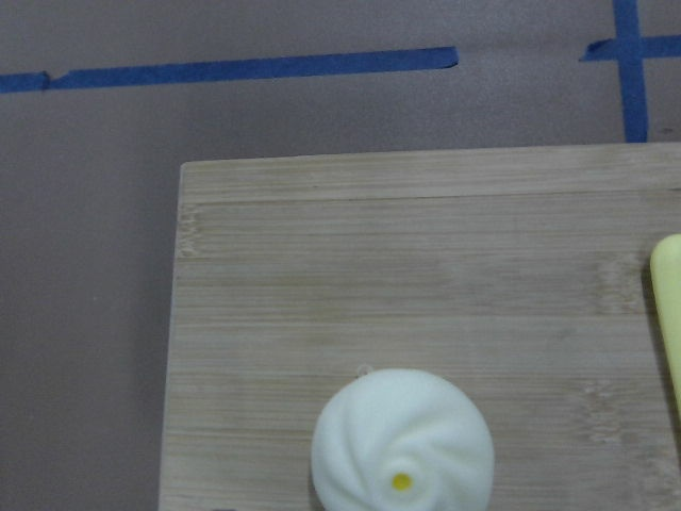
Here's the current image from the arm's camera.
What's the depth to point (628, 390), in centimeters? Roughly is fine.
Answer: Roughly 17 cm.
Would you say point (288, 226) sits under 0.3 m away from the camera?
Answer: yes
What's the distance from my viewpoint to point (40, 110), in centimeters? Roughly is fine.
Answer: It's about 23 cm away.
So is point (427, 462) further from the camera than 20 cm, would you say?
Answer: no
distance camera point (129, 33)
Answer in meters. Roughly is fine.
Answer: It's roughly 0.24 m from the lens.
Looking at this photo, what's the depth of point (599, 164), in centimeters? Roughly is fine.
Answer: 19 cm, roughly.
